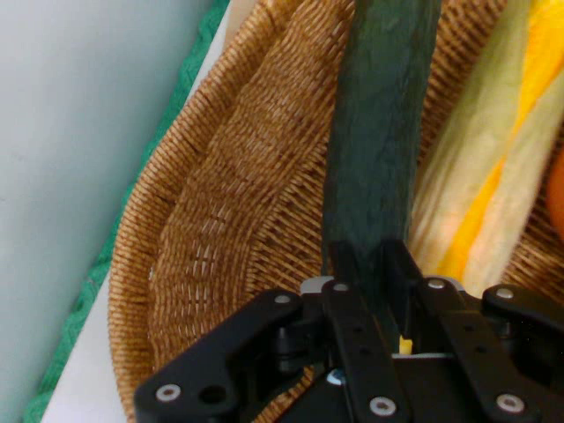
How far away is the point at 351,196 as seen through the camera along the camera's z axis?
0.637 feet

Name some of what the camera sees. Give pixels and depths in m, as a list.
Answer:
- corn (493, 168): 0.231 m
- cucumber (380, 132): 0.194 m

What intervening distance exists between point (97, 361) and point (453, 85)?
0.882 feet

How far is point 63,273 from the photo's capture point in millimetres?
563

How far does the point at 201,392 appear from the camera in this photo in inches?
4.20

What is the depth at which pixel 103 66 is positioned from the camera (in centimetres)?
49.0

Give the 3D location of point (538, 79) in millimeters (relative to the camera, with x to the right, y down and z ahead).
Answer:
(111, -57, 234)

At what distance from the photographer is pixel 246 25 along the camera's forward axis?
23.6 centimetres

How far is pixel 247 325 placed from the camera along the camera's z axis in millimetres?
132

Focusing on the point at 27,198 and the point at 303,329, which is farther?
the point at 27,198

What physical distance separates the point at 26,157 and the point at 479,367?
440 millimetres

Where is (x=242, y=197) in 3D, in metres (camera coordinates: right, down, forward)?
(-0.022, -0.007, 0.293)

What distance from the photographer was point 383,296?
0.617ft

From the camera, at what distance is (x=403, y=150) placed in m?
0.196

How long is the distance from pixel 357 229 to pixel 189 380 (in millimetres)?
98

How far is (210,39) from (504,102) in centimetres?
40.2

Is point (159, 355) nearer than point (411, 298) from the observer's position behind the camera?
No

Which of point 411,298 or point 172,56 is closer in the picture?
point 411,298
